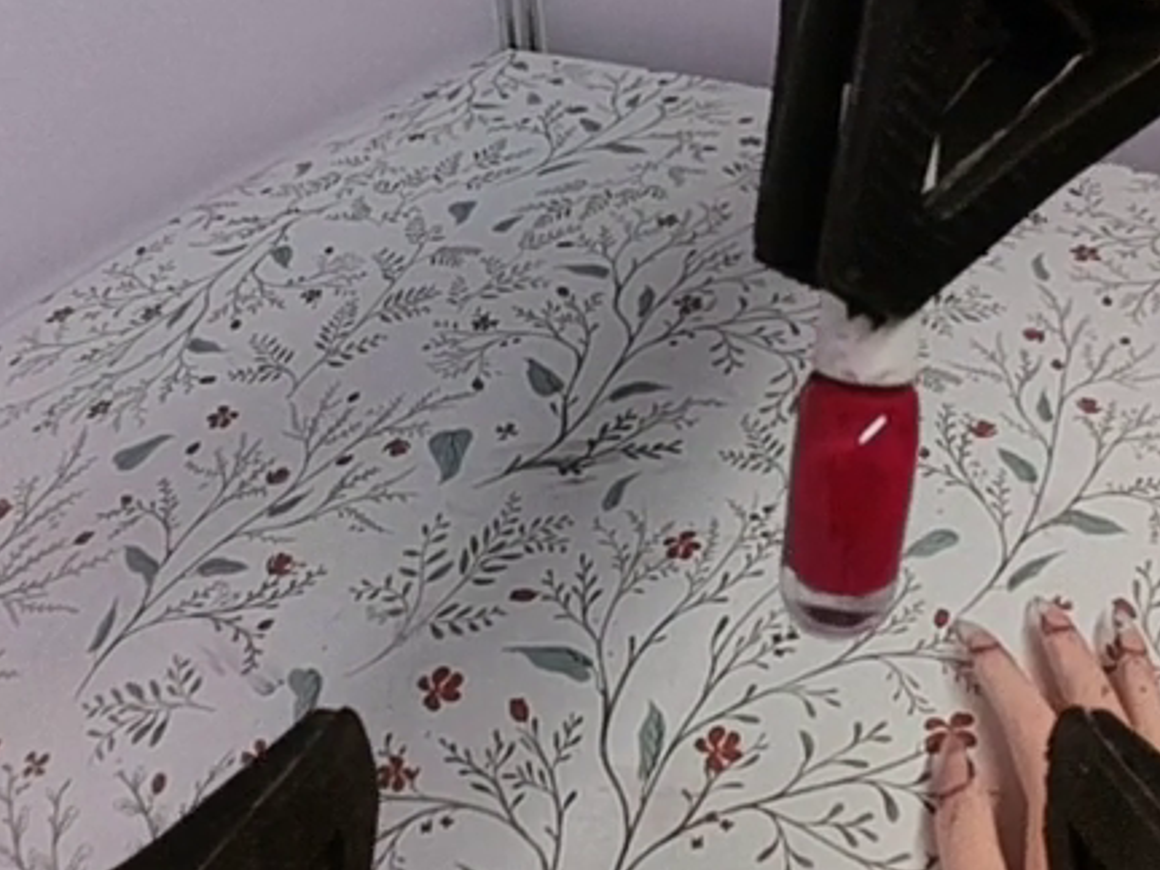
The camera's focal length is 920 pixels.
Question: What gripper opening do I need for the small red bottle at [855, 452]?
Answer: 0.018 m

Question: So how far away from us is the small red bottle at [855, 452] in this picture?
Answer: 0.130 m

